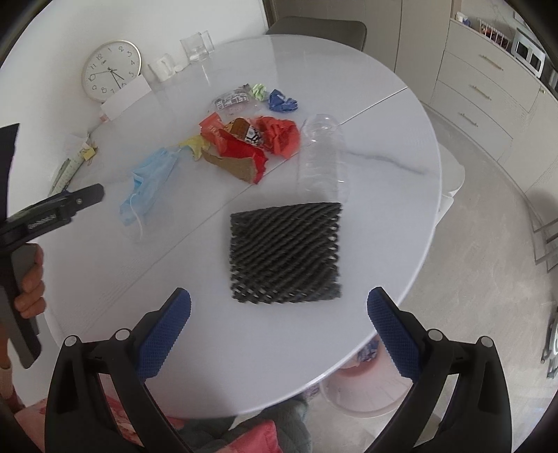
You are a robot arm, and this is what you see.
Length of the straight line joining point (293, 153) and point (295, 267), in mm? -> 181 millimetres
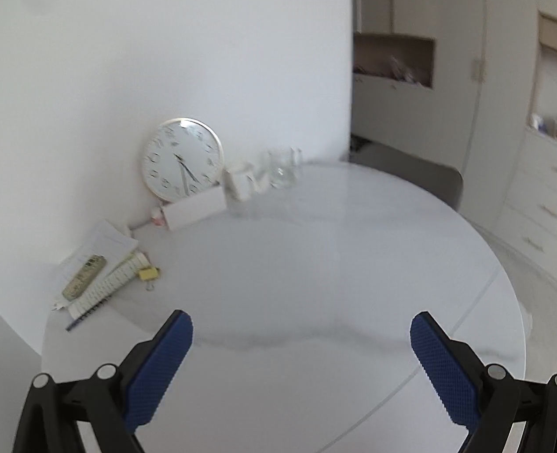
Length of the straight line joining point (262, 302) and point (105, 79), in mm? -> 718 millimetres
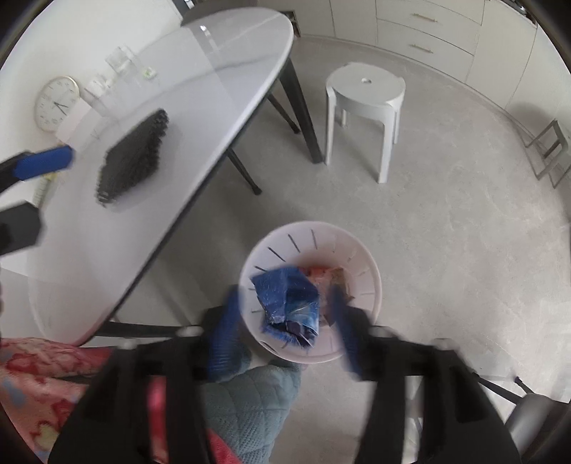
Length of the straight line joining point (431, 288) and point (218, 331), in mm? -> 948 millimetres
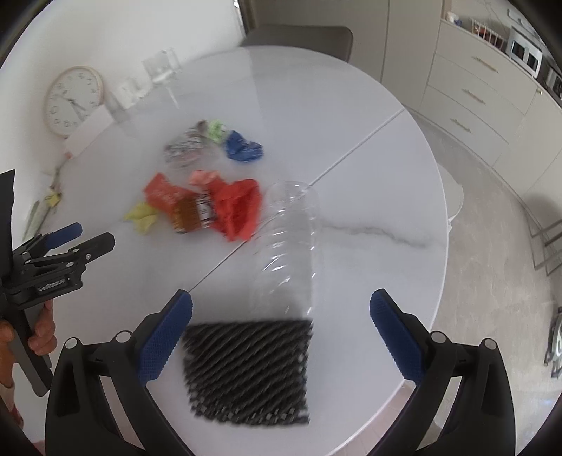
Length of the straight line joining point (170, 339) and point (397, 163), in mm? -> 323 millimetres
